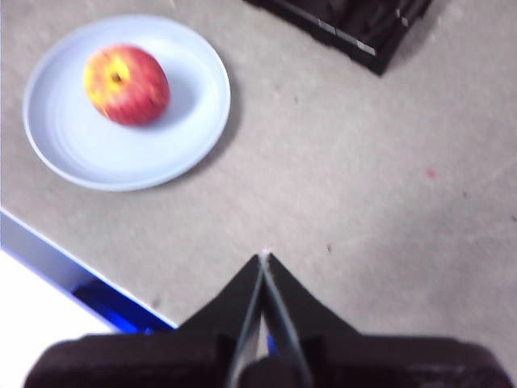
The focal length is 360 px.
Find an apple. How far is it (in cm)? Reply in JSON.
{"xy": [126, 85], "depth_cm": 30.7}
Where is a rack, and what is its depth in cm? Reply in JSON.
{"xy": [355, 27], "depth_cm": 40.7}
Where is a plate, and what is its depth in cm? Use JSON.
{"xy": [90, 149], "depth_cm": 36.4}
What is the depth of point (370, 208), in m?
0.358
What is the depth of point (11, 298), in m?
0.318
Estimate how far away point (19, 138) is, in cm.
36.9
